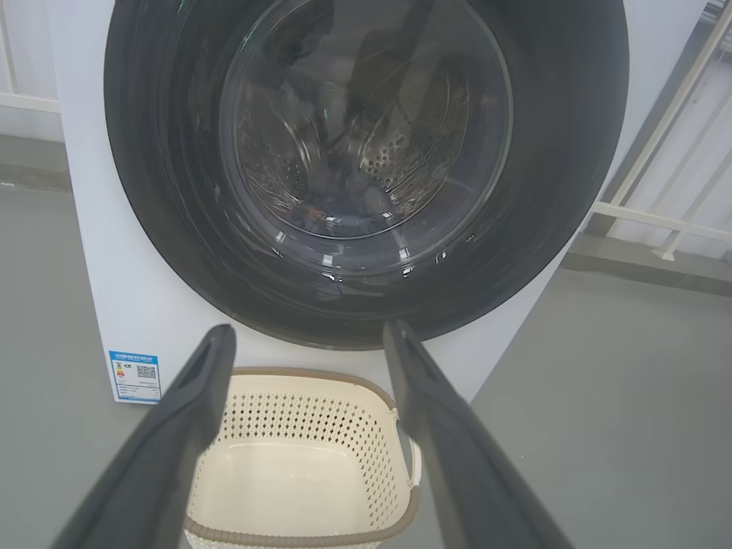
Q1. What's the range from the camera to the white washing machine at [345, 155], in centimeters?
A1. 41.8 cm

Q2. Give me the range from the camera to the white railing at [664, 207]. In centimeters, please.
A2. 139.7 cm

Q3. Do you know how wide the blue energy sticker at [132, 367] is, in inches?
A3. 2.6 in

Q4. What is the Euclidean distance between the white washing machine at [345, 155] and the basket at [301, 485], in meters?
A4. 0.459 m

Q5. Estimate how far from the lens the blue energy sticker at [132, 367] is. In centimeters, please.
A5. 52.7 cm

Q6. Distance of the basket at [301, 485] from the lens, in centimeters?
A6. 53.4 cm

